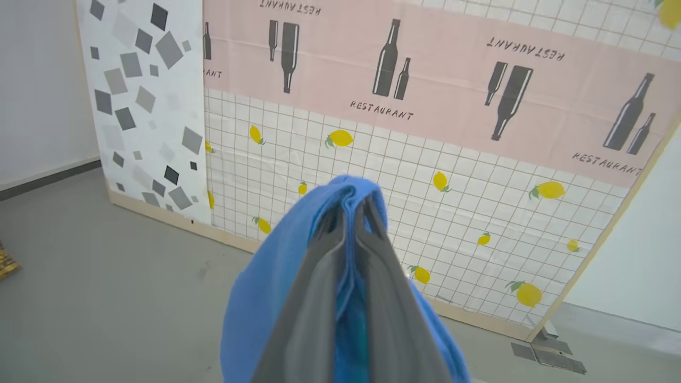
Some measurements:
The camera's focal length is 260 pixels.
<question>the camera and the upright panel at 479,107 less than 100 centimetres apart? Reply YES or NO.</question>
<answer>YES</answer>
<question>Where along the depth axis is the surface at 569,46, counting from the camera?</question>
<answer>56.4 centimetres</answer>
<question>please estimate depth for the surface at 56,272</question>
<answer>83.8 centimetres</answer>
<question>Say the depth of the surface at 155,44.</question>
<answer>80.7 centimetres</answer>
